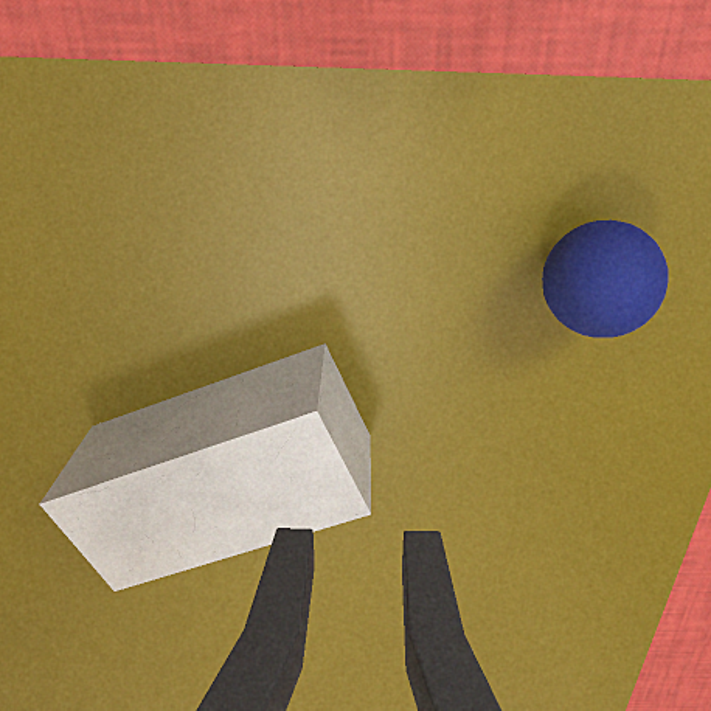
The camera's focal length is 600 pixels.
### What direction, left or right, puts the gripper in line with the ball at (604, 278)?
right

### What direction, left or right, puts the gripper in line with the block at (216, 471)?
left

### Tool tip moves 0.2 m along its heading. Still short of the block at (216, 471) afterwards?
no

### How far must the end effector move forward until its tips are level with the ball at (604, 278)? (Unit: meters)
0.091 m

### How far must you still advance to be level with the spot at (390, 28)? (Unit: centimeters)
12.8 cm

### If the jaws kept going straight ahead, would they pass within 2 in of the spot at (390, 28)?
no

